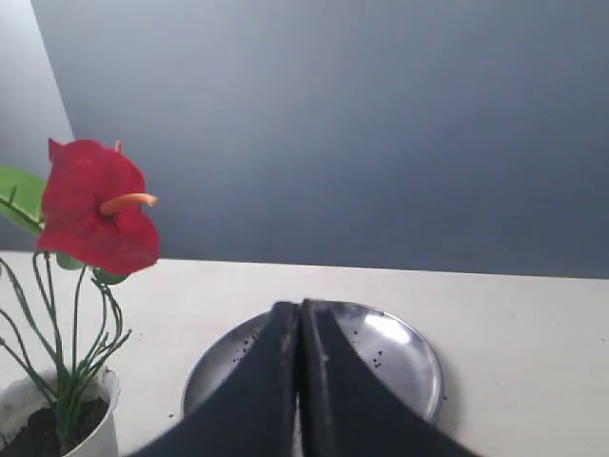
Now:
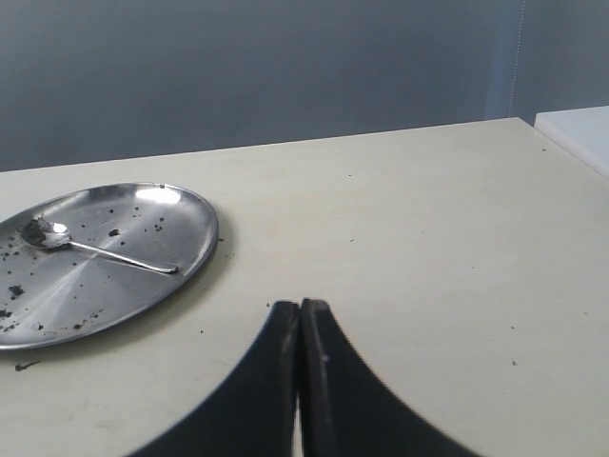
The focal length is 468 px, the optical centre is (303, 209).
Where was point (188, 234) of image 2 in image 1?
[410, 381]
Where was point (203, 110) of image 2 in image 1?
[414, 213]
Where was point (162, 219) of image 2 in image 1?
[381, 353]
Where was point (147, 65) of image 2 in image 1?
[368, 168]
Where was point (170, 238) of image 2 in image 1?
[390, 380]
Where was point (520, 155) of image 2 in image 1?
out of view
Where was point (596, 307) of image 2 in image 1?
out of view
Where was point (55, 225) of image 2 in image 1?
hidden
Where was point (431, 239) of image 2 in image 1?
out of view
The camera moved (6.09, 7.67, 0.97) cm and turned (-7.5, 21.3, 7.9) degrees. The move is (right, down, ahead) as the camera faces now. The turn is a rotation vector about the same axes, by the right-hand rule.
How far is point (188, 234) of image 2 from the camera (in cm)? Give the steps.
Match in image 1: (410, 381)
Lens distortion: small
Corrected for the turn = (410, 381) rotated by (7.5, -21.3, -7.9) degrees = (251, 307)
Parallax in y = 307 - 234 = 73 px
Pixels from centre = 307 - 209 = 98 px
Depth = (focal length * move down - pixels from centre * move ahead) / parallax = (468 * 7.67 - 98 * 0.97) / 73 = (3589.56 - 95.06) / 73 = 3494.5 / 73 = 47.9 cm
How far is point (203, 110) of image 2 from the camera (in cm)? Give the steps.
Match in image 1: (414, 213)
Lens distortion: small
Corrected for the turn = (414, 213) rotated by (7.5, -21.3, -7.9) degrees = (233, 148)
Parallax in y = 148 - 110 = 38 px
Pixels from centre = 148 - 209 = -61 px
Depth = (focal length * move down - pixels from centre * move ahead) / parallax = (468 * 7.67 - (-61) * 0.97) / 38 = (3589.56 - (-59.17)) / 38 = 3648.73 / 38 = 96.0 cm
